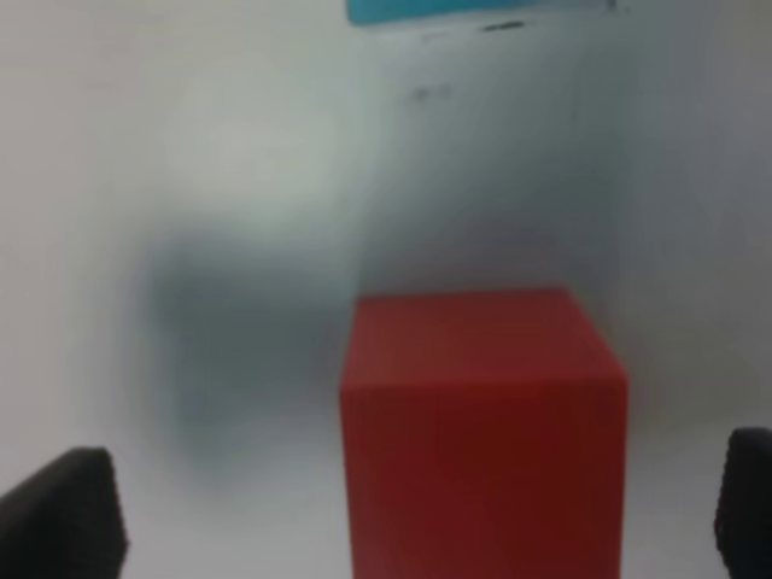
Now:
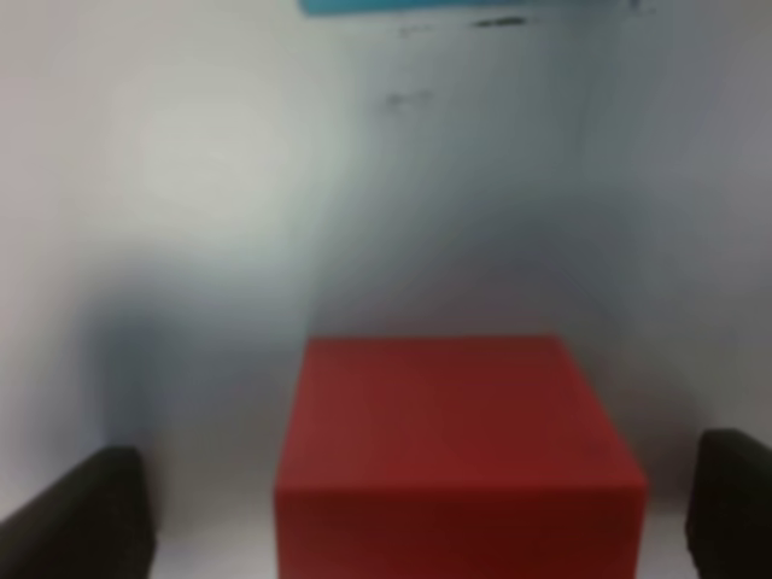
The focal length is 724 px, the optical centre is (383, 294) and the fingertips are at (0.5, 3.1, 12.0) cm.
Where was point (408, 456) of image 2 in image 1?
[441, 366]
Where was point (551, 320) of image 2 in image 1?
[561, 275]
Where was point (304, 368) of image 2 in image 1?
[355, 316]
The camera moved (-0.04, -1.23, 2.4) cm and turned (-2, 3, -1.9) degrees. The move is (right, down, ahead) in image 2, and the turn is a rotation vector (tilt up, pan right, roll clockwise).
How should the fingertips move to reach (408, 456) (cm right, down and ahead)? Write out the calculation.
Match in image 1: (441, 366)
Lens distortion: small
With the camera's turn undone = (441, 366) rotated by (2, -3, 1.9) degrees = (401, 342)
Parallax in y = 342 - 456 = -114 px
Pixels from centre = 342 - 294 = 48 px
Depth = (focal length * move down - pixels from centre * move ahead) / parallax = (724 * (-1.23) - 48 * 2.4) / (-114) = (-890.52 - 115.2) / (-114) = -1005.72 / (-114) = 8.8 cm
Right of the camera = (x - centre x) * depth / focal length = (408 - 383) * 8.8 / 724 = 0.3 cm
Down from the camera = (y - centre y) * depth / focal length = (456 - 294) * 8.8 / 724 = 2.0 cm
Offset = (right, down, depth) - fingertips = (0.3, 2.0, 8.8) - (0.5, 3.1, 12.0) = (-0.2, -1.1, -3.2) cm
Between the fingers? no
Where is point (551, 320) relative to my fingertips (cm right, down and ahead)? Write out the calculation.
Match in image 1: (561, 275)
Lens distortion: small
With the camera's turn undone = (561, 275) rotated by (2, -3, 1.9) degrees = (522, 255)
Parallax in y = 255 - 320 = -65 px
Pixels from centre = 255 - 294 = -39 px
Depth = (focal length * move down - pixels from centre * move ahead) / parallax = (724 * (-1.23) - (-39) * 2.4) / (-65) = (-890.52 - (-93.6)) / (-65) = -796.92 / (-65) = 12.3 cm
Right of the camera = (x - centre x) * depth / focal length = (551 - 383) * 12.3 / 724 = 2.9 cm
Down from the camera = (y - centre y) * depth / focal length = (320 - 294) * 12.3 / 724 = 0.4 cm
Offset = (right, down, depth) - fingertips = (2.9, 0.4, 12.3) - (0.5, 3.1, 12.0) = (2.4, -2.7, 0.3) cm
Between the fingers? no
